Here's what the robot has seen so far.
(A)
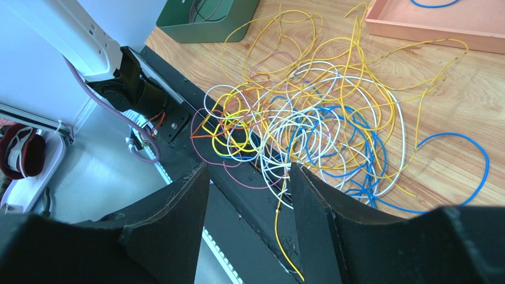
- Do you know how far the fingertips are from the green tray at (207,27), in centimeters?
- 39.6 centimetres
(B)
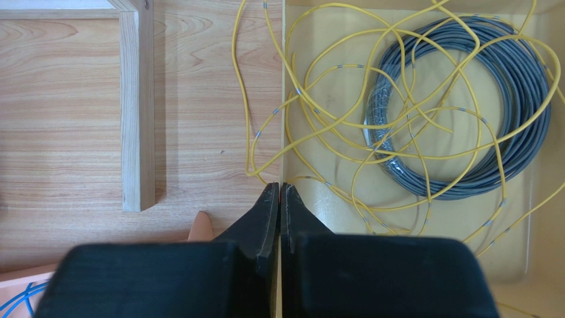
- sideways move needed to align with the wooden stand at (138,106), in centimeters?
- left: 8.6 centimetres
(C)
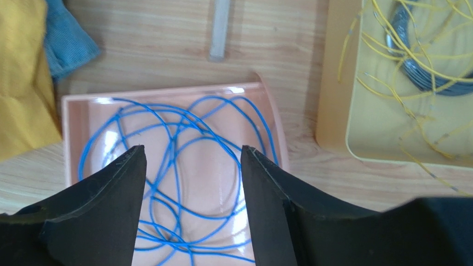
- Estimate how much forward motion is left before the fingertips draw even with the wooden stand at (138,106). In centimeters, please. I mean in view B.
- 5.3 centimetres
